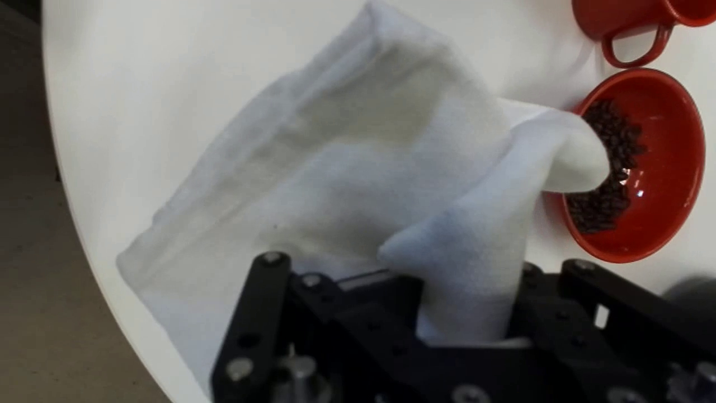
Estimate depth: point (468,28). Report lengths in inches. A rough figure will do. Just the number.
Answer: 13
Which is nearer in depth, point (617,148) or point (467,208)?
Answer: point (467,208)
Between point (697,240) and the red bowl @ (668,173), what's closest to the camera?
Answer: red bowl @ (668,173)
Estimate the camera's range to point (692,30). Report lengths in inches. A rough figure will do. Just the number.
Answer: 16
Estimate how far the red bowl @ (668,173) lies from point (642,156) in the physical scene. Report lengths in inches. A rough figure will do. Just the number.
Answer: 1
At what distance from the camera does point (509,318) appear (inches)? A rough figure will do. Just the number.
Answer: 4
